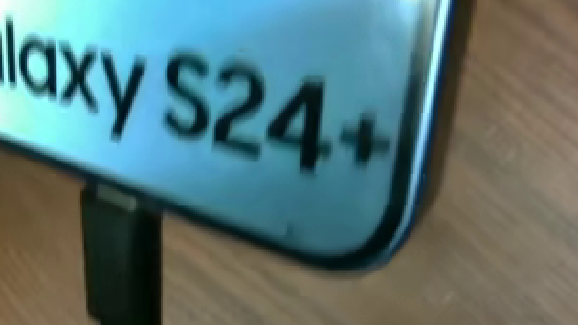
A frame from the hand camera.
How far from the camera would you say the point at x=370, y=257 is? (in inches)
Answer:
2.3 inches
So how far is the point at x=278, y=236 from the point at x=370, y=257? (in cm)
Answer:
0.9 centimetres
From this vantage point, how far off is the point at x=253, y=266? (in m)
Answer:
0.313 metres
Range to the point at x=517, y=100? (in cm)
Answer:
29.6 centimetres
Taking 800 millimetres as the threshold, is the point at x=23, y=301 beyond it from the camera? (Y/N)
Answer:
N
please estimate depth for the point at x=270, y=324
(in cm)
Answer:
30.7 centimetres
